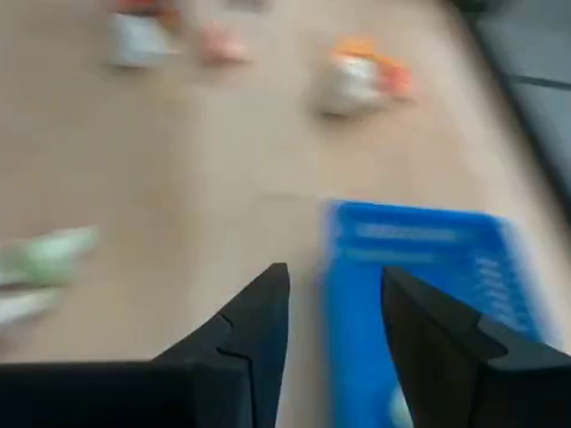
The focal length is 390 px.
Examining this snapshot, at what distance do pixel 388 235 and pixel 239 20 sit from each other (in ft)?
0.86

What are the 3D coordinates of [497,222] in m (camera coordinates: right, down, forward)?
(0.127, 0.005, 0.225)

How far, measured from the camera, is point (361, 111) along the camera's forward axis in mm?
336

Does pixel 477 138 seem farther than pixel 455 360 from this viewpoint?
Yes

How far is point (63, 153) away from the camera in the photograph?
0.826 ft

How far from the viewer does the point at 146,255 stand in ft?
0.75

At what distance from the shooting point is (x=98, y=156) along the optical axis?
256 millimetres

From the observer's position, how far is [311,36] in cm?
37.9

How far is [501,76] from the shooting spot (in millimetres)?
393

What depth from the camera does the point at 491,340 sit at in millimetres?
64

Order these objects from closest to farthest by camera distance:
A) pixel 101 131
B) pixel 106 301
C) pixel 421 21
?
pixel 106 301, pixel 101 131, pixel 421 21

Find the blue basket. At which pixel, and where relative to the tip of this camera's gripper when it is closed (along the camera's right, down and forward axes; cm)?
(449, 258), offset (9.2, 1.0, 13.9)

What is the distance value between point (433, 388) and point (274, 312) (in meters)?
0.03

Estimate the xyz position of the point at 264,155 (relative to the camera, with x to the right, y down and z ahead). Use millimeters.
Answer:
(-15, -44, 288)

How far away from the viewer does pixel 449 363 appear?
0.217ft

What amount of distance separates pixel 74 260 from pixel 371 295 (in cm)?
17.8

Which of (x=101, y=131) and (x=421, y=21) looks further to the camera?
(x=421, y=21)

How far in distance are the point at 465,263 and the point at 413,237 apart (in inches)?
1.72
